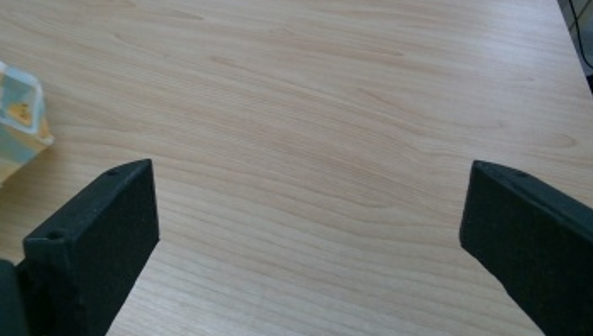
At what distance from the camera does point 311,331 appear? I'd estimate 156 millimeters.
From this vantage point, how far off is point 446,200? Looks like 204 millimeters.
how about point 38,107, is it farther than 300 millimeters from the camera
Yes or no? No.
